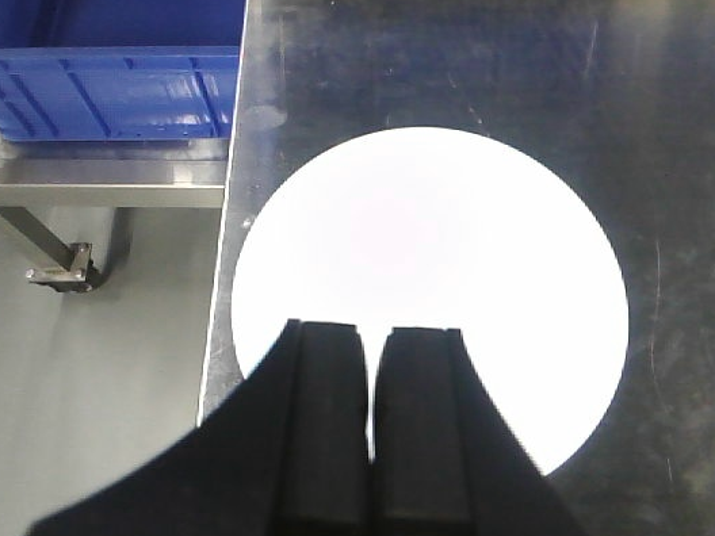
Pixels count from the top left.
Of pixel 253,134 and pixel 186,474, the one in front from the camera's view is pixel 186,474.
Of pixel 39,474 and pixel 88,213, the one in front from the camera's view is pixel 39,474.
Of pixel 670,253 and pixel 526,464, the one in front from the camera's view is pixel 526,464.
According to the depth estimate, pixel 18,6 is 0.899 m from the camera.
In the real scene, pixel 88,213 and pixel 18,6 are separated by 0.483 m, point to point.
